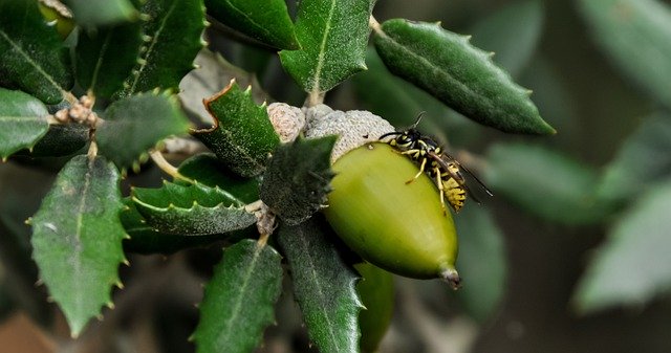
From the image, the width of the acorn at (385, 199) is estimated at 13 millimeters.
Measured across, the green leaf at (81, 239) comes to 11 millimeters.
Measured end to end, the wasp at (435, 166) is approximately 14 millimeters.
Measured end to end, the acorn at (385, 199) is approximately 29 millimeters.
The range from the camera to the green leaf at (81, 239) is 161 millimeters.
The true length of the green leaf at (81, 239), not its pixel size, is 22 millimeters.
